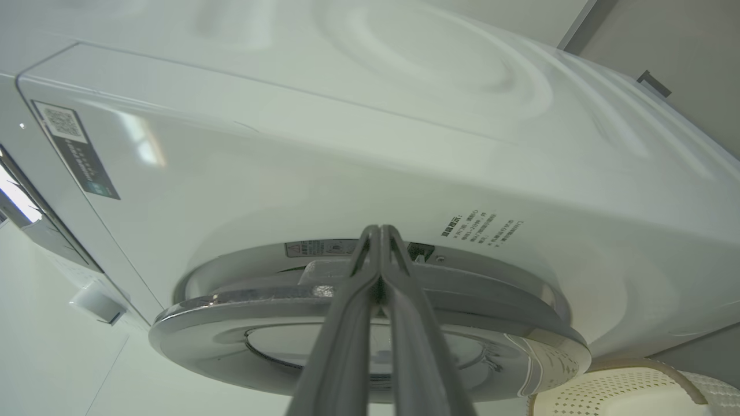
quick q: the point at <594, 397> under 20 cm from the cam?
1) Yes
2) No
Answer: 2) No
